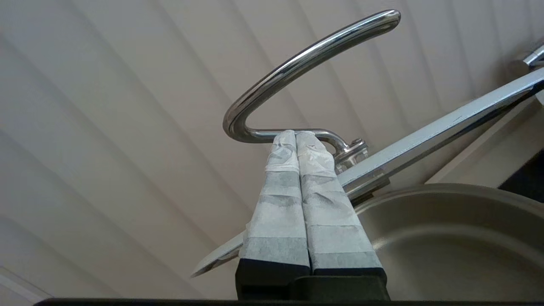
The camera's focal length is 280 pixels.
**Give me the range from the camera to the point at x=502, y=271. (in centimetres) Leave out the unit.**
33.4

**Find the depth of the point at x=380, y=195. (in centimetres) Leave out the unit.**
40.1

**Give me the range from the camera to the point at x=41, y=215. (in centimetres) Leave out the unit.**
34.5

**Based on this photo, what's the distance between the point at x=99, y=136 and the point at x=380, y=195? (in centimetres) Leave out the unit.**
38.2

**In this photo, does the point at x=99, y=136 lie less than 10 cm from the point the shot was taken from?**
Nope

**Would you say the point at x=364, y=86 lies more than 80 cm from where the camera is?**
Nope

